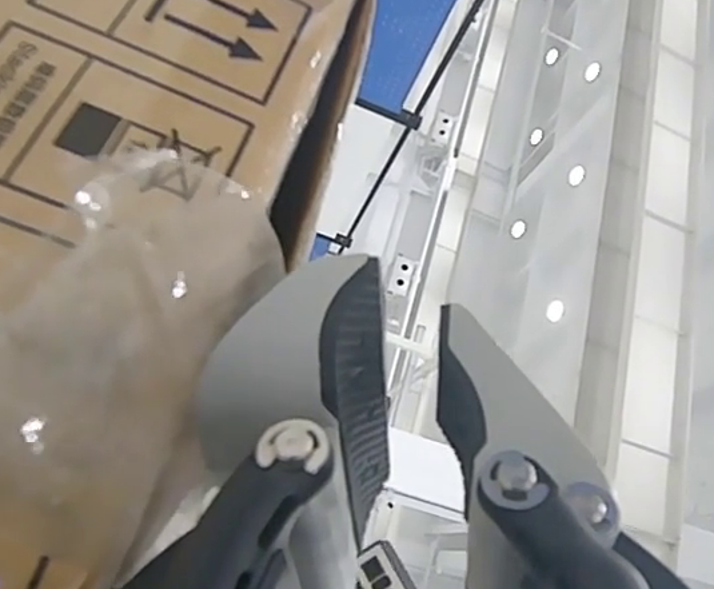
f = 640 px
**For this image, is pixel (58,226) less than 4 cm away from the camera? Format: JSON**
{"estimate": false}

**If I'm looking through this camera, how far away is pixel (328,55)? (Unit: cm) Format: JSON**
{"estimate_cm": 14.5}

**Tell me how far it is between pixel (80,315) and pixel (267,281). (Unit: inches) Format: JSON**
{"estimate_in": 1.3}

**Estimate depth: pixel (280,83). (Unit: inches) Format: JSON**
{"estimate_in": 5.4}

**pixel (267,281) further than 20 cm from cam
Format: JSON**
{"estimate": false}

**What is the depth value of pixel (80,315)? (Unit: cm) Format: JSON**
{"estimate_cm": 10.3}

